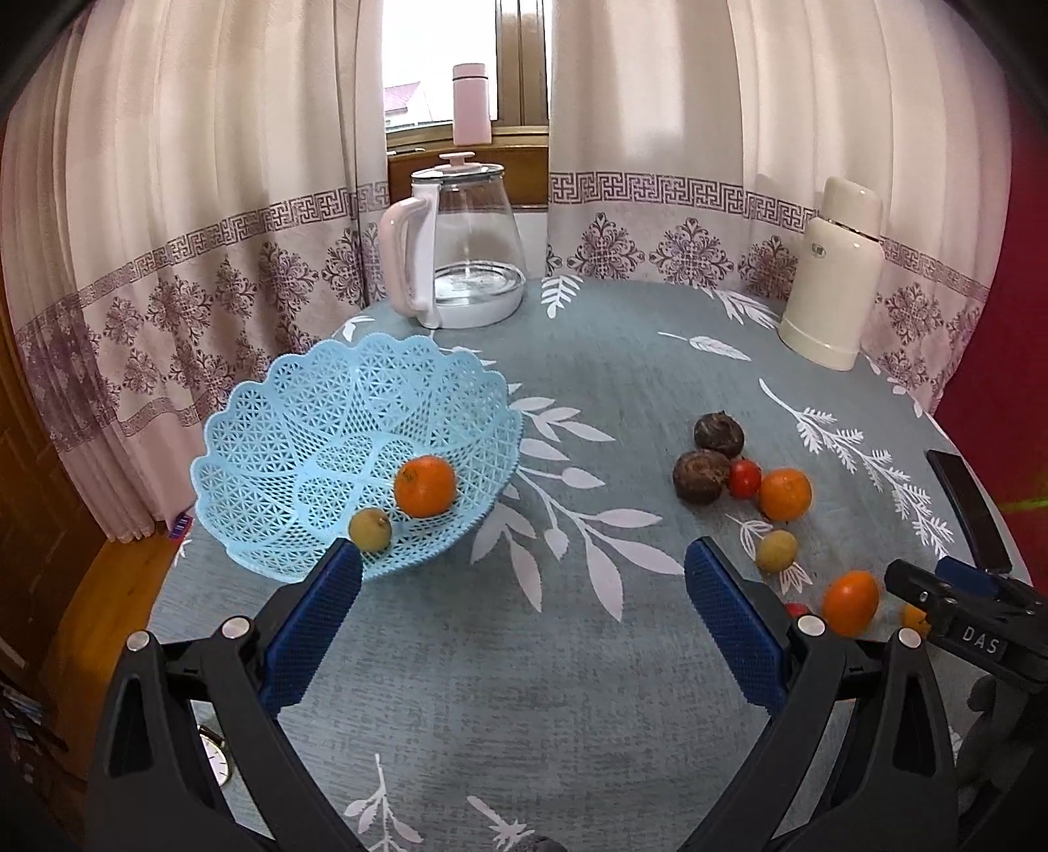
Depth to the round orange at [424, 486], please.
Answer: I'd say 9.0 inches.
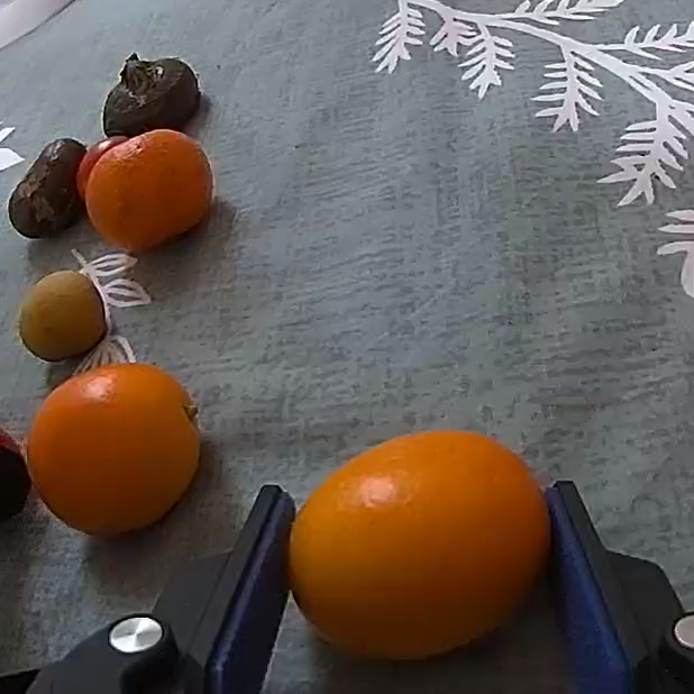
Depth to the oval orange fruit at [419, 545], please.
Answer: I'd say 3.9 inches.
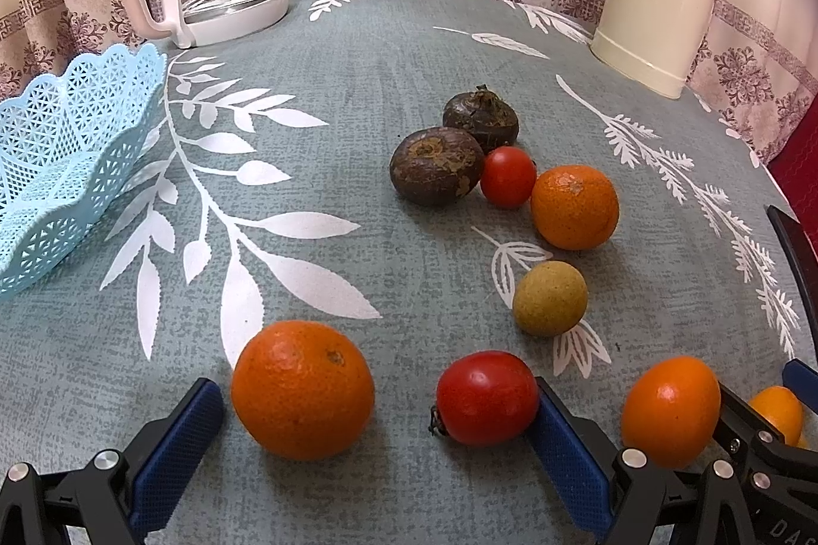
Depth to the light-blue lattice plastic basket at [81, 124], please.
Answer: I'd say 7.6 inches.
